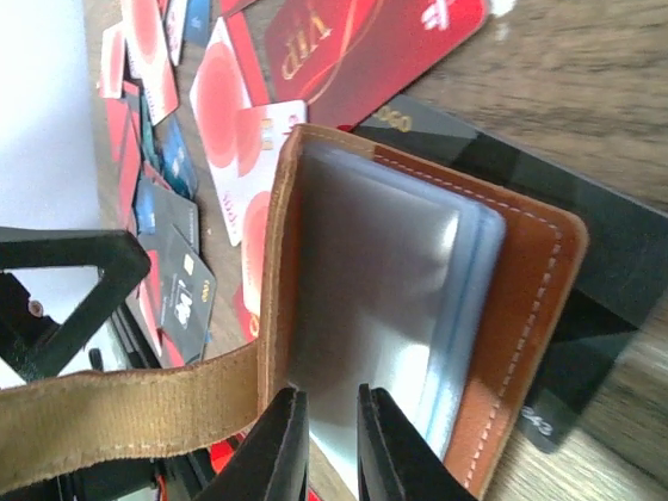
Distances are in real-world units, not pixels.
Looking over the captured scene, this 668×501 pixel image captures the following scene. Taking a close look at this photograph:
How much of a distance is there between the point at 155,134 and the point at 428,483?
11.53 inches

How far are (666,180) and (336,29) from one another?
95 millimetres

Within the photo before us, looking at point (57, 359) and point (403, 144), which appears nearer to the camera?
point (403, 144)

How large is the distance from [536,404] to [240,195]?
143mm

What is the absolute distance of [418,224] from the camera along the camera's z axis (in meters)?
0.099

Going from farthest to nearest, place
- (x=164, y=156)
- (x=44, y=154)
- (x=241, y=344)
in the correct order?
(x=44, y=154)
(x=164, y=156)
(x=241, y=344)

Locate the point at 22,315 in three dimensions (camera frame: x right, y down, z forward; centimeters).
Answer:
(-11.2, 2.3, 16.4)

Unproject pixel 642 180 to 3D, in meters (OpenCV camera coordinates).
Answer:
(0.050, -0.011, 0.076)

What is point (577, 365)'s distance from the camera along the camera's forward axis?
8.9cm

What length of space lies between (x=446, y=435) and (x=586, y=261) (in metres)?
0.051

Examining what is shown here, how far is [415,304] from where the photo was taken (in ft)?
0.342

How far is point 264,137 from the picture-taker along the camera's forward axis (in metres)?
0.175

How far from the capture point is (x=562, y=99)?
8.4cm

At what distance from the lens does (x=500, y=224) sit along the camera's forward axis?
0.291ft

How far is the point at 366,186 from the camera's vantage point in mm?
107

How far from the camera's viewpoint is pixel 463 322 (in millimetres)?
97

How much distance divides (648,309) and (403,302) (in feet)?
0.152

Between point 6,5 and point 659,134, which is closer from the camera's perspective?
point 659,134

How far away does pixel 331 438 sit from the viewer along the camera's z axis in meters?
0.136

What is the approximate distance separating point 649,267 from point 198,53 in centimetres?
21.1

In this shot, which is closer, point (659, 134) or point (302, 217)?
point (659, 134)

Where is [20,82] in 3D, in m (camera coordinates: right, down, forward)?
(-0.343, -0.184, 0.496)

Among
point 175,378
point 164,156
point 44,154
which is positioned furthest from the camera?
point 44,154
